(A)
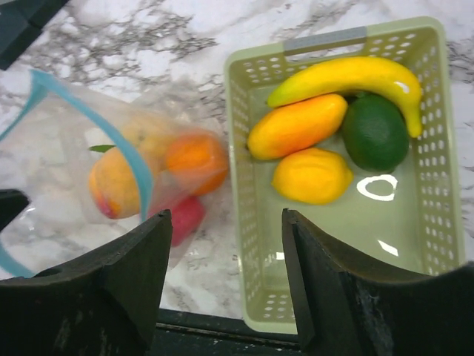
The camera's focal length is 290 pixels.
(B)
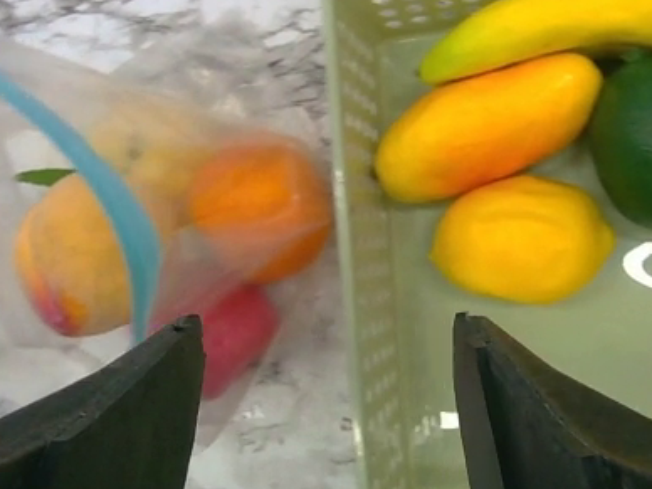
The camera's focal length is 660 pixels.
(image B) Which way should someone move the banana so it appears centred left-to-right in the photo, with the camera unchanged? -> left
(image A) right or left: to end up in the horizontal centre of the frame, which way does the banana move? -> left
